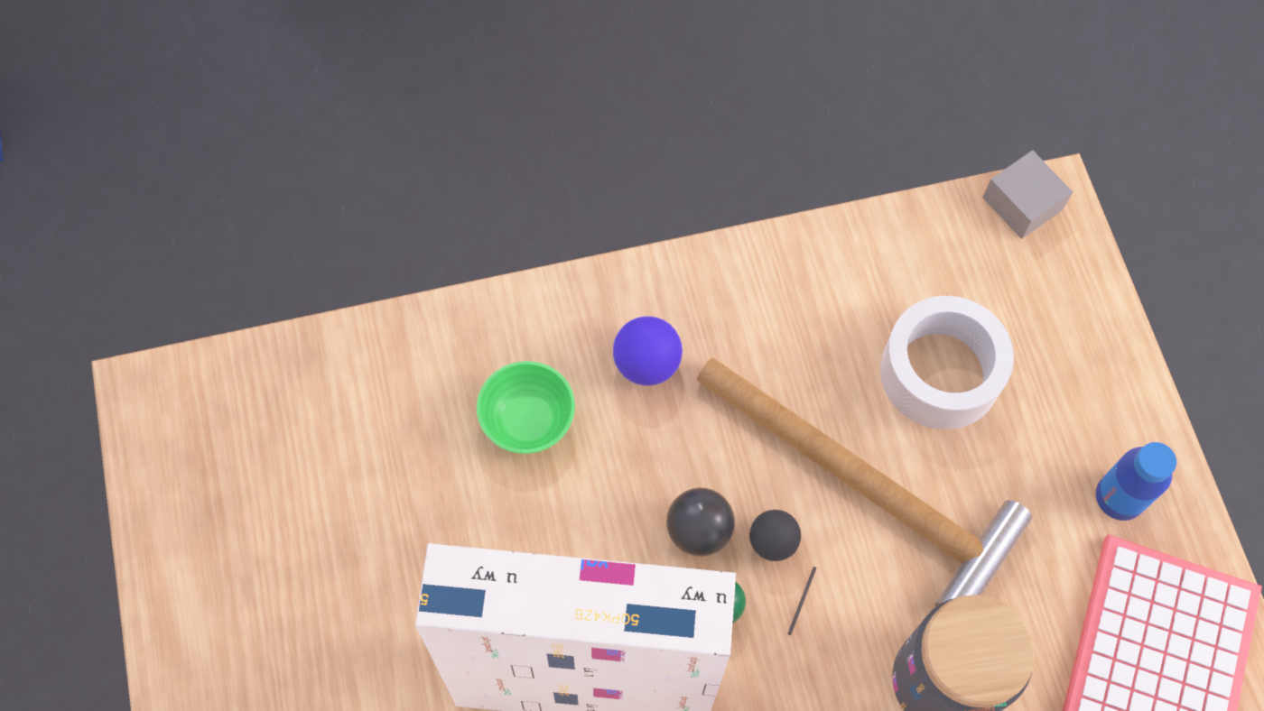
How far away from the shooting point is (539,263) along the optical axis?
2353mm

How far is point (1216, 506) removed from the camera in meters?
1.295

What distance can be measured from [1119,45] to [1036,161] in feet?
4.168

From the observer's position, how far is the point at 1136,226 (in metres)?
2.394

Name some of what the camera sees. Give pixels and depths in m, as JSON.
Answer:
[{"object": "jar", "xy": [964, 658], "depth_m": 1.115}]

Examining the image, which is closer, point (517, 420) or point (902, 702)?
point (902, 702)

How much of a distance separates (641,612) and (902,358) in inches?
16.90

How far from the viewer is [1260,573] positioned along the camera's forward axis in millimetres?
2175

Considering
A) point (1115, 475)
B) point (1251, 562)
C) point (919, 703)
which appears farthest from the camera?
point (1251, 562)

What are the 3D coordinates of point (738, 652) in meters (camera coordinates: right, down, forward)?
(0.087, 0.243, 1.239)

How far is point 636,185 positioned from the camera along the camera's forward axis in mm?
2410

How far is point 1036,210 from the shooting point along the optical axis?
136.6 centimetres

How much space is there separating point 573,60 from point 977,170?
0.680m

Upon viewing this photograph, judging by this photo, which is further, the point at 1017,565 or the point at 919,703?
the point at 1017,565

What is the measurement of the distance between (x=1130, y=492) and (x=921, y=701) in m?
0.250

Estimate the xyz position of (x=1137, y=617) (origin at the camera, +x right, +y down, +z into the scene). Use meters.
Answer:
(0.412, 0.214, 1.238)

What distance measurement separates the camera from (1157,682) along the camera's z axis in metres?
1.221

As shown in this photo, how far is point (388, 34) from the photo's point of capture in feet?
8.253
